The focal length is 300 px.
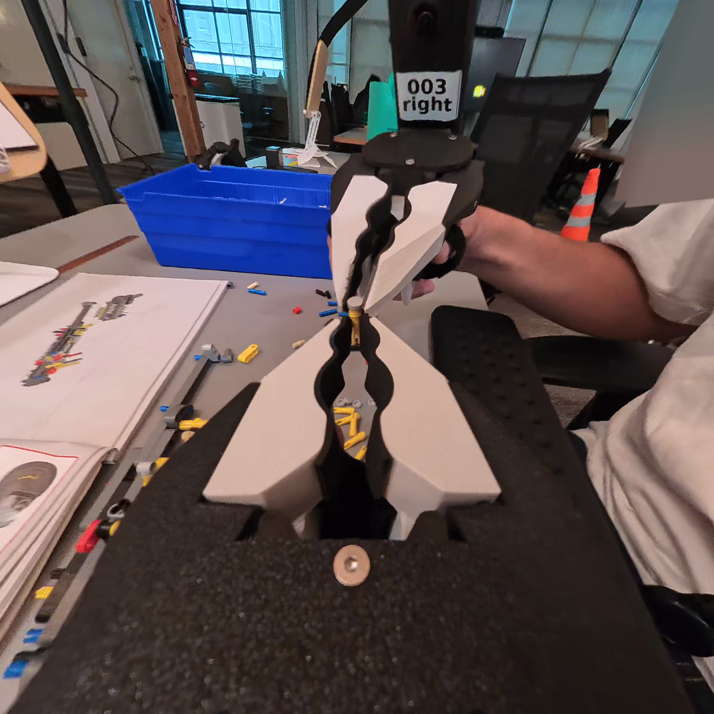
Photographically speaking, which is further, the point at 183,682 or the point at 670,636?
the point at 670,636

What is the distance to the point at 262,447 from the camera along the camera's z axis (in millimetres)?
75

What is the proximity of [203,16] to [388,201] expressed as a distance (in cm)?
770.2

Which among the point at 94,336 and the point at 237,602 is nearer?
the point at 237,602

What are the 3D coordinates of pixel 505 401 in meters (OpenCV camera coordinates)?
(0.127, 0.038, 0.256)

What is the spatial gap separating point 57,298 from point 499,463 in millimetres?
486

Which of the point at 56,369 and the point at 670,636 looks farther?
the point at 56,369

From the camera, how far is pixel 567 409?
48.97 inches

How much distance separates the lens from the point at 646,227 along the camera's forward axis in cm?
29.3

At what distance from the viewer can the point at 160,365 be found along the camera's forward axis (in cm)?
28.2

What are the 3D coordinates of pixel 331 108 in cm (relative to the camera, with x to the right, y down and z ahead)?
(-24.6, -243.3, 293.2)

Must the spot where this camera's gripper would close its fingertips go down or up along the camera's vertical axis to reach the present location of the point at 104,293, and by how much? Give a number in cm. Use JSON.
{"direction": "up", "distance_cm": 6.3}

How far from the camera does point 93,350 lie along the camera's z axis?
29.0cm

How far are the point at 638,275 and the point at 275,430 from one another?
394mm

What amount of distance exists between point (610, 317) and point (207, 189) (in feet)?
2.11

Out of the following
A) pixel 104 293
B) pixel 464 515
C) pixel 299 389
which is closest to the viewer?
pixel 464 515

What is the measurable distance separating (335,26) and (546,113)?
886 millimetres

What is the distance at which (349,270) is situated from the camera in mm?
146

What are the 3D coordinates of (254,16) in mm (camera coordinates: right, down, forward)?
(-1689, -5612, 4938)

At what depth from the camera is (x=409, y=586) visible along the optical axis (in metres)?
0.05

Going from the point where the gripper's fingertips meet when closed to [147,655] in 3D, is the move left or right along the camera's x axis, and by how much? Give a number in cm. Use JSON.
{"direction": "left", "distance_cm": 2.8}

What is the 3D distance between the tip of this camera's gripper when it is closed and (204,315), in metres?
0.27

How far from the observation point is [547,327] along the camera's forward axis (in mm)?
1716

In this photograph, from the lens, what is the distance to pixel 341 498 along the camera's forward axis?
6.57 inches

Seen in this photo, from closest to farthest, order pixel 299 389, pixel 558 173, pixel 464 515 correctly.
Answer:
pixel 464 515
pixel 299 389
pixel 558 173

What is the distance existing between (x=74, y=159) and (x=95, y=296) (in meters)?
4.96

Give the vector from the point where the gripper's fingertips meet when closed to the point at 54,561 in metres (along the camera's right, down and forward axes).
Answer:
(-0.167, 0.128, 0.013)
